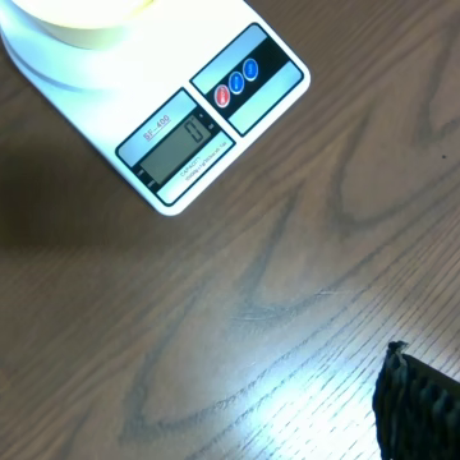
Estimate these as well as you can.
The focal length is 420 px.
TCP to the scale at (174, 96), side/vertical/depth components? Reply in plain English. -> 0.9 centimetres to the left, 2.8 centimetres up and 23.1 centimetres forward to reach the scale.
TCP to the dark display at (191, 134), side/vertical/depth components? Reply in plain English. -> 0.2 centimetres to the right, 0.4 centimetres up and 22.0 centimetres forward to reach the dark display at (191, 134).
